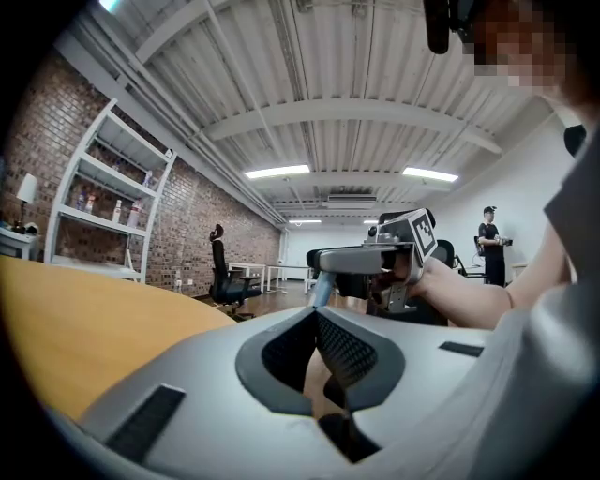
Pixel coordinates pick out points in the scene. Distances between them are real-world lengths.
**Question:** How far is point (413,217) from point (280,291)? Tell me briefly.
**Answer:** Looks like 4.04 meters.

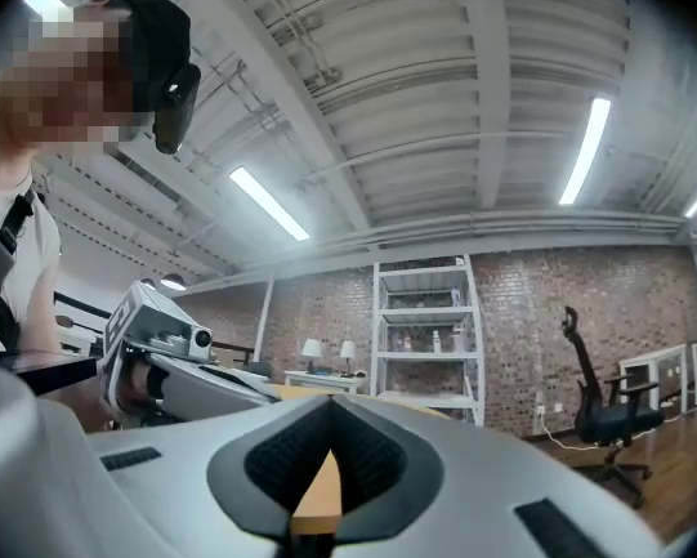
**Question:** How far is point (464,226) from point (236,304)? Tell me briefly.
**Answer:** Looks like 4.27 meters.

